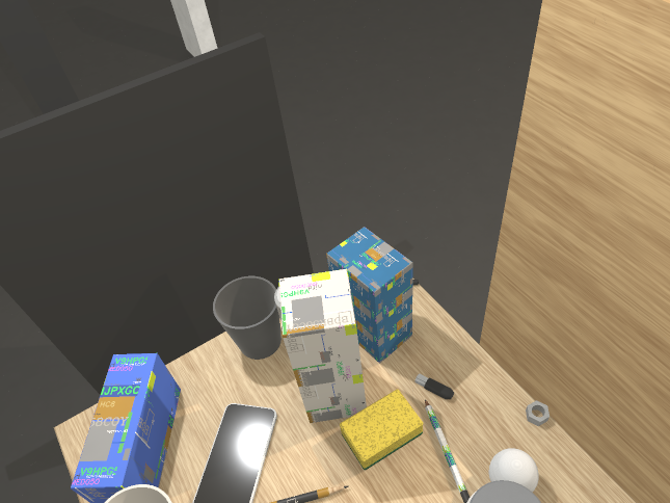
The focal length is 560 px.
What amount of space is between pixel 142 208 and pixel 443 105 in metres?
1.577

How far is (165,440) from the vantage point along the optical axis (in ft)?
2.385

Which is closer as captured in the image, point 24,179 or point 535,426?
point 535,426

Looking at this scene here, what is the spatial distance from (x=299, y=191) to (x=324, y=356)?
1.466 metres

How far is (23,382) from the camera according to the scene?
1.620 meters

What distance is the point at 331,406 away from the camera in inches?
27.82

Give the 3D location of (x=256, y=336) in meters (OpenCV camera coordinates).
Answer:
(-0.105, 0.113, 0.749)

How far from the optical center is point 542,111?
2.964ft

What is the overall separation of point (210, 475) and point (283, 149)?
656 mm

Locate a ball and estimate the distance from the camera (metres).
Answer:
[514,468], 0.613 metres

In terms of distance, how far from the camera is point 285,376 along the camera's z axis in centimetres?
78.5

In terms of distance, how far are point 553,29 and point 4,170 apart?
0.834 meters

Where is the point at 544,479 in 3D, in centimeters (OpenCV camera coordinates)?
(25.2, 27.4, 65.4)

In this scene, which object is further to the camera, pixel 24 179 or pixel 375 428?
pixel 24 179

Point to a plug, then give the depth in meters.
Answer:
[434, 387], 0.737 meters

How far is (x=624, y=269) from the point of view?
902 mm

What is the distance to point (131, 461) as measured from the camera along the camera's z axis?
63.2cm

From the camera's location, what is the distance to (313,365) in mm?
627
